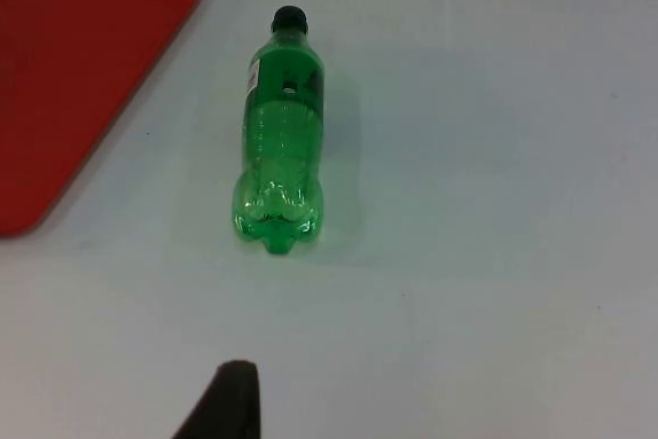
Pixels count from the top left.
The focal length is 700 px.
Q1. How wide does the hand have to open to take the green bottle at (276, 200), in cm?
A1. 5.6 cm.

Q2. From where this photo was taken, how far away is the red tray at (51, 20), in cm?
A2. 65.5 cm.

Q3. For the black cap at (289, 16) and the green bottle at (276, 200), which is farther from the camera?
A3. The black cap.

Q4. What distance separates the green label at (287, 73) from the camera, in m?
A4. 0.515 m.

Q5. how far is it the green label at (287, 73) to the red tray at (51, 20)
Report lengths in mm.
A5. 272 mm.

